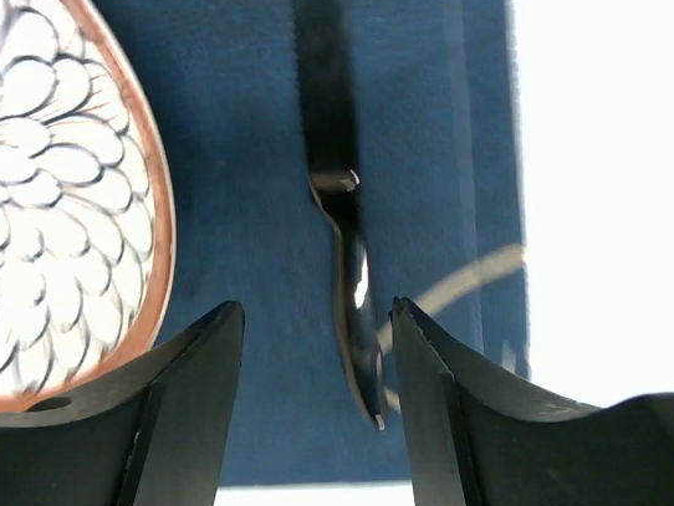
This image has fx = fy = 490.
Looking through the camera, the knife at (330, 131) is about 172 mm away.
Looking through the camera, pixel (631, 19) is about 150 mm away.
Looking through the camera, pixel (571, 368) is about 202 mm away.
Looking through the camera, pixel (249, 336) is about 211 mm away.
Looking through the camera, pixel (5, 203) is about 191 mm away.
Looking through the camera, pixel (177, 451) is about 85 mm away.
